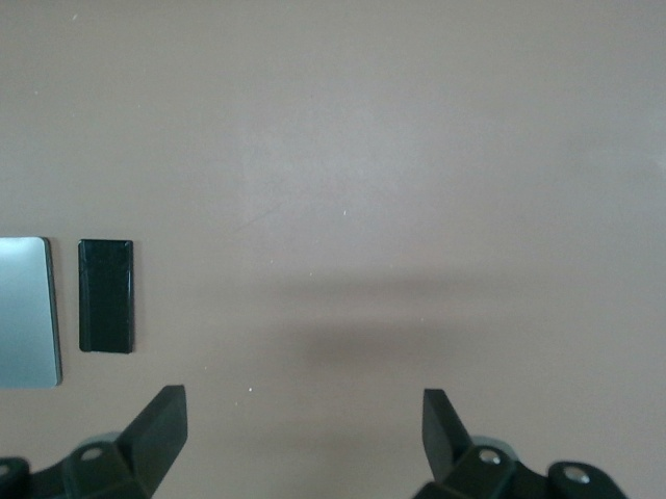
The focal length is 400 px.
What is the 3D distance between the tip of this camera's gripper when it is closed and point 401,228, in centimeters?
39.2

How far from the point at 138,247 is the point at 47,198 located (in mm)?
142

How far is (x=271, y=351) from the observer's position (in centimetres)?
55.3

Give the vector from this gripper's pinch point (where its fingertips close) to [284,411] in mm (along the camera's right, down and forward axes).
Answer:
(-60, 164, 396)

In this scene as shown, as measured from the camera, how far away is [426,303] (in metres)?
0.540

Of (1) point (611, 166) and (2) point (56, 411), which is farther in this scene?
(2) point (56, 411)

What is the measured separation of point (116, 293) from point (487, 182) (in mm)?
521

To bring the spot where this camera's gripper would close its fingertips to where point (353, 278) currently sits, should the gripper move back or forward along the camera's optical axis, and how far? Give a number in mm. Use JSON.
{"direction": "forward", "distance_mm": 377}

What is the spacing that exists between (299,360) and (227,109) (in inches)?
13.75

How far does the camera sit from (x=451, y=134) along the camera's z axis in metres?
0.521

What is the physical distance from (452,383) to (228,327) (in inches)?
12.42

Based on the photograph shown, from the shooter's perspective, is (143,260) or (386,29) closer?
(386,29)

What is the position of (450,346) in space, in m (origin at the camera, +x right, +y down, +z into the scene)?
(0.155, 0.130, 0.545)

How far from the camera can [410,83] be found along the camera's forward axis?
0.517m

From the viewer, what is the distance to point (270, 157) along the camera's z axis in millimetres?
531

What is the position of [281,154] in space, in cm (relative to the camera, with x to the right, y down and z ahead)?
(-7.1, -12.7, 53.0)

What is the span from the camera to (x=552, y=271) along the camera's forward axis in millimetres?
532

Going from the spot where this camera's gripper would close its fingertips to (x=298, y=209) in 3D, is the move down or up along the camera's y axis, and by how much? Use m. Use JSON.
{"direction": "up", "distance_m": 0.115}

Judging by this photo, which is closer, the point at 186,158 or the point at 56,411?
the point at 186,158

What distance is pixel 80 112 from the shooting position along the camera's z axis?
0.533 metres

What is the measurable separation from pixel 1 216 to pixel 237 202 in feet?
1.079

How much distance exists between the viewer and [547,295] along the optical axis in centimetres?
53.5

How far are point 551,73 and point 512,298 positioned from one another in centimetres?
29.6

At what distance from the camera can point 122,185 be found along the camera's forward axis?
0.540 metres

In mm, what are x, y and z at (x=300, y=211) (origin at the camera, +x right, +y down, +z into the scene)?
(-47, -53, 535)
